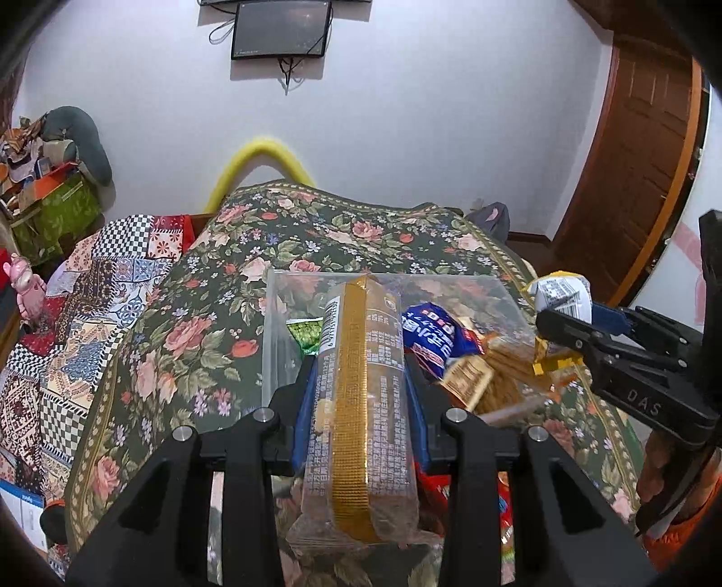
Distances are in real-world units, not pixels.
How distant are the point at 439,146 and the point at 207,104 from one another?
118.6 centimetres

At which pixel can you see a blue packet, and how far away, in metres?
(429,334), 0.213 metres

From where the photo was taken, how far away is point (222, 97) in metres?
0.892

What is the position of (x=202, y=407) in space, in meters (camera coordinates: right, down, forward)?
(-0.142, 0.103, 0.202)

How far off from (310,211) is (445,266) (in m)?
0.275

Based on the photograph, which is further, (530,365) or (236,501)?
(530,365)

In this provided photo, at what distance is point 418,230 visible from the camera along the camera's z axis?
55.5cm

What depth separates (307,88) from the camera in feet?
3.205

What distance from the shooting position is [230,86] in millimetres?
868

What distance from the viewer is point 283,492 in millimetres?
171

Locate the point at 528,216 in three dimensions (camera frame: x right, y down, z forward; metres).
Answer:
(1.261, -0.573, 1.777)

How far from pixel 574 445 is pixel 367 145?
4.534 ft

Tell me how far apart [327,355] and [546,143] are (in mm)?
2034

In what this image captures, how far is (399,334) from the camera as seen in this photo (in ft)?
0.381

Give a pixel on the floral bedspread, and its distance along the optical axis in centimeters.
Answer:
(352,225), 53.3 centimeters

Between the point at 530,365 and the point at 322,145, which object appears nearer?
the point at 530,365

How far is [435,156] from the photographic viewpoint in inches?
52.91

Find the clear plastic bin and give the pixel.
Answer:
[280,316]

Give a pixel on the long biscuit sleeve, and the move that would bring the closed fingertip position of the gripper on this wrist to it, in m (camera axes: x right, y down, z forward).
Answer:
[365, 393], offset (0.002, -0.001, -0.041)

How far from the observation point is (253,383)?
0.233m
